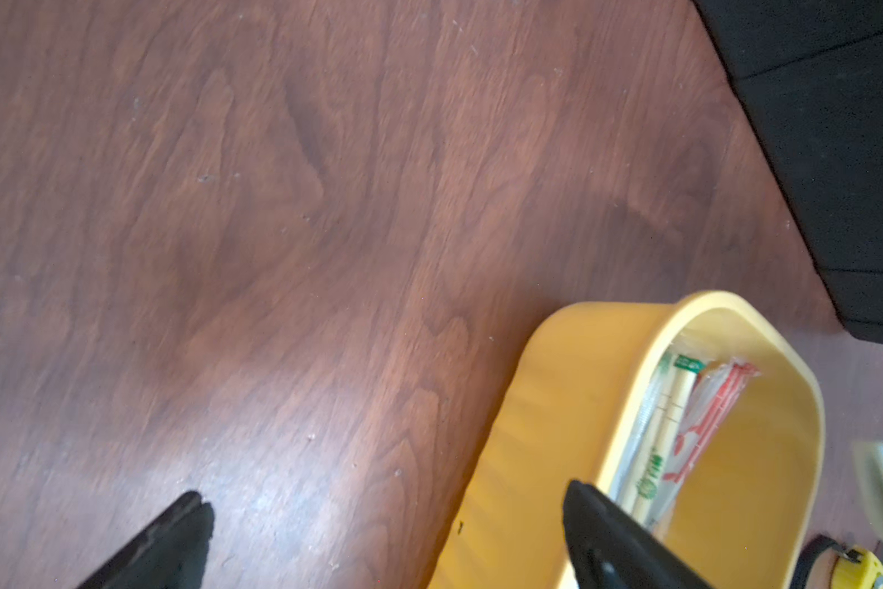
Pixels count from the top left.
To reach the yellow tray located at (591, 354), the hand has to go right.
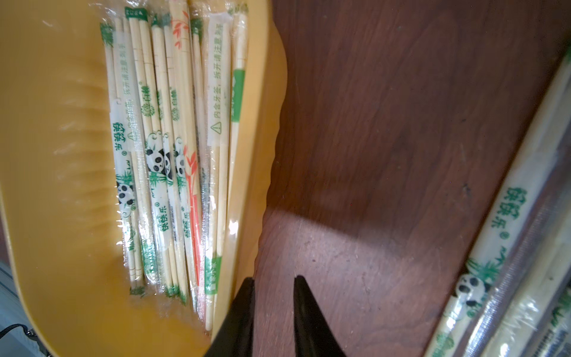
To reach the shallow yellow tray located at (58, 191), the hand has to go left.
